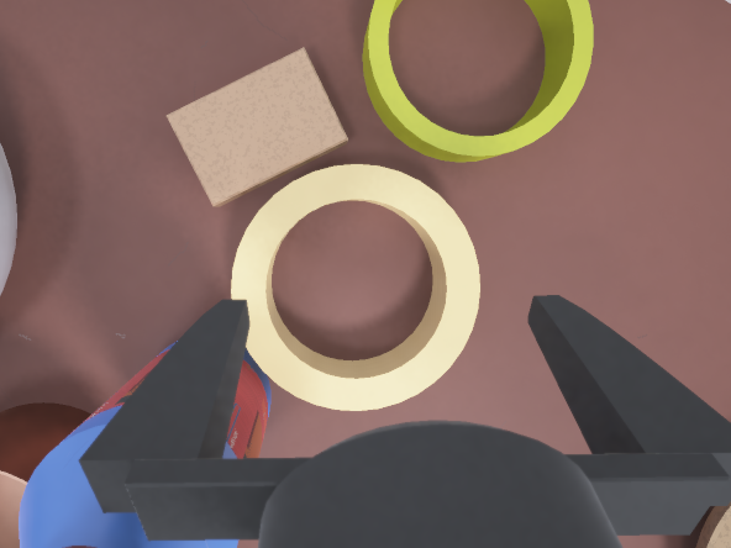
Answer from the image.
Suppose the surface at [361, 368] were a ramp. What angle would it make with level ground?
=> ~90°
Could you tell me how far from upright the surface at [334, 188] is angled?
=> ~90°
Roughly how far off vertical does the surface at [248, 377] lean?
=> ~0°
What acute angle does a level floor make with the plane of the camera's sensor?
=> ~10°
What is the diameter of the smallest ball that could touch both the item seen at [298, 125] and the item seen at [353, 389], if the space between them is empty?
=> ~0.6 cm
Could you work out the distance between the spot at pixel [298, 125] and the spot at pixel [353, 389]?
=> ~11.5 cm
